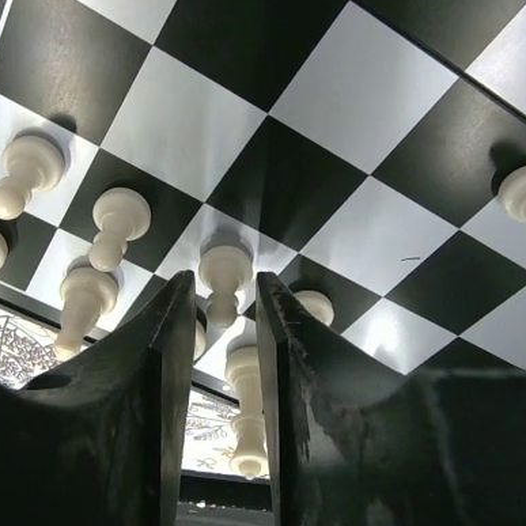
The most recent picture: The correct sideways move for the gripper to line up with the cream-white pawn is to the left.
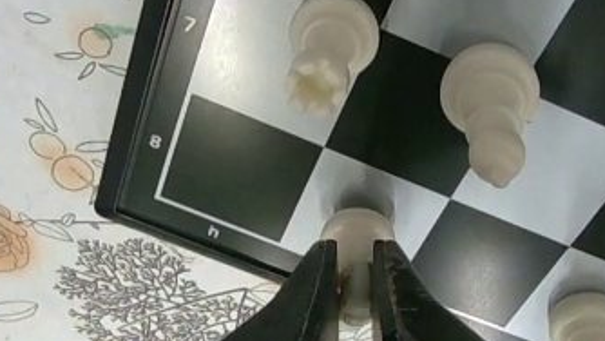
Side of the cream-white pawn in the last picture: right.
